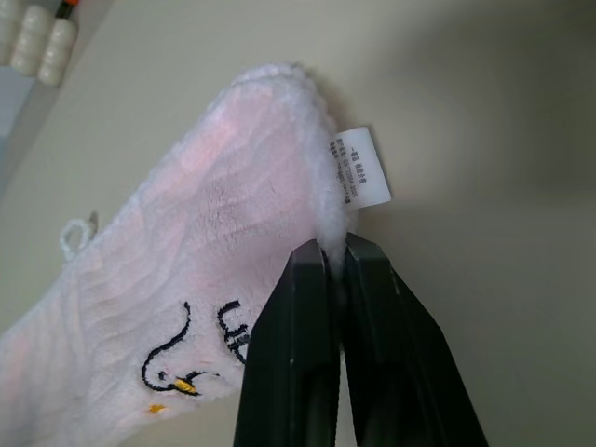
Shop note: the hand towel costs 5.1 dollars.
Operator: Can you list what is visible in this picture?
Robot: There is a pale pink and white towel with an embroidered bird and a white tag, black gripper jaws, a plain light surface, and some rounded white pieces in the top left corner.
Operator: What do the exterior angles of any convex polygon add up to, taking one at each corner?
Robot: They always add up to 360 degrees.
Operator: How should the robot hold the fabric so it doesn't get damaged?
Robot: It should grip the fabric firmly but gently and avoid yanking on the tag or the hanging loop.
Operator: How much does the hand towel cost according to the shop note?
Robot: 5.1 dollars
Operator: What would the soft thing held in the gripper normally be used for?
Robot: It is normally used for drying or wiping hands and surfaces.
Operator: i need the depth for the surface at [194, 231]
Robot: Roughly 133 millimetres.
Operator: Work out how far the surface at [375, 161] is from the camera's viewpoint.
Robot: Roughly 107 millimetres.
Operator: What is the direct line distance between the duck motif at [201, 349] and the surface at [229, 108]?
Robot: Roughly 83 millimetres.
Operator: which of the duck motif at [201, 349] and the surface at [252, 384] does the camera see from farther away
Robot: The duck motif at [201, 349].
